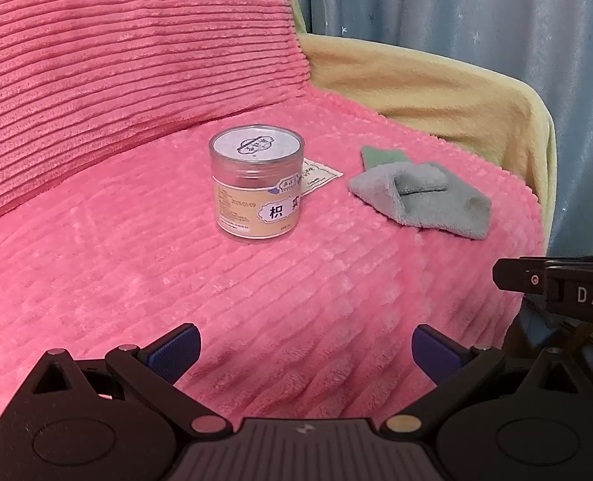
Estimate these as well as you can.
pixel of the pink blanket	x=130, y=280
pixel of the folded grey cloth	x=427, y=200
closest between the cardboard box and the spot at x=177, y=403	No cardboard box in view
